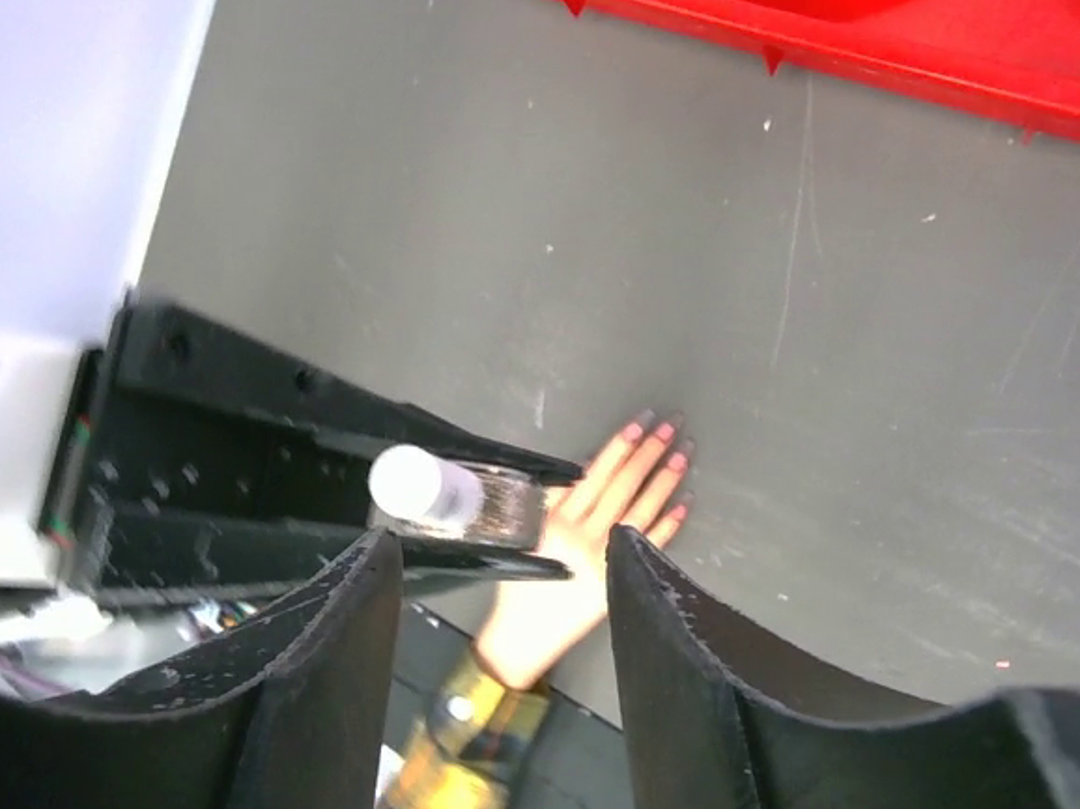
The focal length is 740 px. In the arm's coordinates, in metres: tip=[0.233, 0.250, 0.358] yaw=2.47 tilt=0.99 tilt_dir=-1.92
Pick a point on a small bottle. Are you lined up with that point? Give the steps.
Small bottle: at (421, 488)
Going straight down, the gripper lands at: (744, 492)
Offset right in the image ~ -0.020 m
Offset up in the image ~ 0.009 m
Image right, in the arm's axes = (cos(yaw), sin(yaw)) = (cos(2.47), sin(2.47)) = (-0.783, 0.622)
Image up, in the arm's axes = (-sin(yaw), cos(yaw)) = (-0.622, -0.783)
Move = offset right * image right + offset up * image up = -0.020 * (-0.783, 0.622) + 0.009 * (-0.622, -0.783) = (0.010, -0.019) m
Goal = tip + move = (0.233, 0.250) + (0.010, -0.019) = (0.243, 0.231) m
Length of the move = sqrt(0.010**2 + (-0.019)**2) = 0.021 m
Lined up (within 0.02 m)? 0.021 >= 0.02, so no
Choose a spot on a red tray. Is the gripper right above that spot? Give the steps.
Red tray: at (1039, 53)
Going straight down, the gripper lands at: (744, 492)
Offset right in the image ~ 0.161 m
Offset up in the image ~ 0.243 m
Image right, in the arm's axes = (cos(yaw), sin(yaw)) = (cos(2.47), sin(2.47)) = (-0.783, 0.622)
Image up, in the arm's axes = (-sin(yaw), cos(yaw)) = (-0.622, -0.783)
Move = offset right * image right + offset up * image up = 0.161 * (-0.783, 0.622) + 0.243 * (-0.622, -0.783) = (-0.277, -0.090) m
Goal = tip + move = (0.233, 0.250) + (-0.277, -0.090) = (-0.044, 0.160) m
Length of the move = sqrt((-0.277)**2 + (-0.090)**2) = 0.291 m
Lined up (within 0.02 m)? 0.291 >= 0.02, so no
